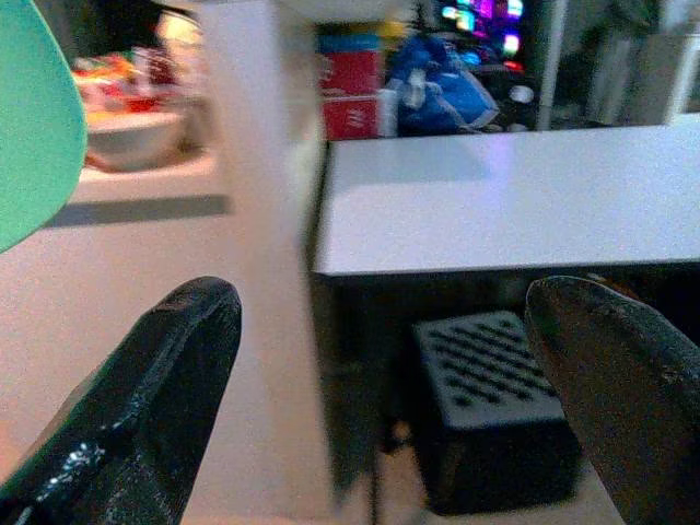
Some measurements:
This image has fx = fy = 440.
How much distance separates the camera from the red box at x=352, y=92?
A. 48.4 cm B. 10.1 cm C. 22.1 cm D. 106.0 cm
D. 106.0 cm
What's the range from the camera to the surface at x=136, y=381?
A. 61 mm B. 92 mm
A. 61 mm
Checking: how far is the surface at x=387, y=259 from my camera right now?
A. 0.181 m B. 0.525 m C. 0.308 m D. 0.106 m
B. 0.525 m
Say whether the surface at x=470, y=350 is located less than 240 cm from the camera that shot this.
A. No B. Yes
B. Yes
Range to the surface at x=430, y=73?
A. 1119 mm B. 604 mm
A. 1119 mm
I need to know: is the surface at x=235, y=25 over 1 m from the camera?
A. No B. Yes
A. No
